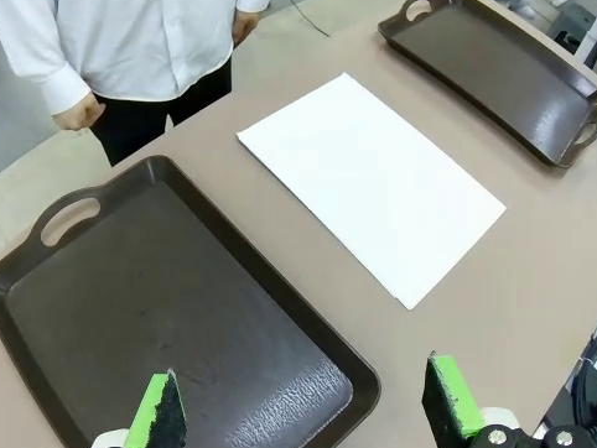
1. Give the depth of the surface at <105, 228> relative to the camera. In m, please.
0.499 m.
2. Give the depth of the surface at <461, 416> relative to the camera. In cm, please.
10.1 cm.
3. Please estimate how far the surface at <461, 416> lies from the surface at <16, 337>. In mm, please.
485 mm.
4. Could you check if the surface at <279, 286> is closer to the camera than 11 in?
No.
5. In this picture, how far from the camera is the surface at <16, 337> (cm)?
42.1 cm.
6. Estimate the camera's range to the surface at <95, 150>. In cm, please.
161.7 cm.
